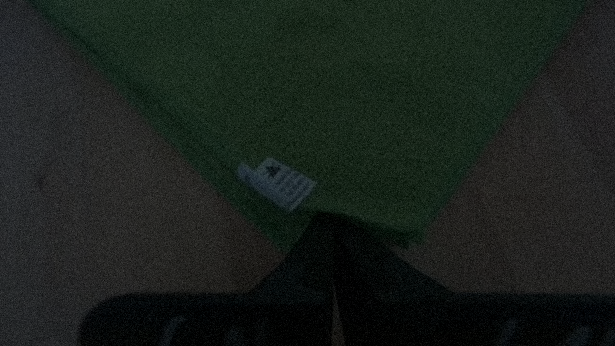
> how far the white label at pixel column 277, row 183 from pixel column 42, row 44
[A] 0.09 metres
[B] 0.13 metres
[B]
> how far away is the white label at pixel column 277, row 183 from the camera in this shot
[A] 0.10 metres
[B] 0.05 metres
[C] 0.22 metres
[A]
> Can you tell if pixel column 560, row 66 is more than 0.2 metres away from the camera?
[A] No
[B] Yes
[A]
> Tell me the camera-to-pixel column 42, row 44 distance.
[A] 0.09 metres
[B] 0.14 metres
[B]
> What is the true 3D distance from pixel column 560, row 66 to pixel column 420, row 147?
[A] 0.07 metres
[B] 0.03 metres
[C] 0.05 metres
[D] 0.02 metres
[A]
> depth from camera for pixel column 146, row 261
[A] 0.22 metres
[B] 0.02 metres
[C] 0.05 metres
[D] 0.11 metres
[D]
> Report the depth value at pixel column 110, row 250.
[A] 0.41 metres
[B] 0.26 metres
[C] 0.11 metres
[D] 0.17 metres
[C]
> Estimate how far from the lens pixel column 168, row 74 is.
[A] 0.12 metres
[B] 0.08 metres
[A]
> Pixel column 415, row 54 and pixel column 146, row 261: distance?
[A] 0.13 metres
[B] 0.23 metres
[A]
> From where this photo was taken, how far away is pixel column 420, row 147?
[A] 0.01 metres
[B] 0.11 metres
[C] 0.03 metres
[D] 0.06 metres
[B]
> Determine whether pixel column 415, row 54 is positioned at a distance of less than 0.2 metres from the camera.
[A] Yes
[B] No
[A]
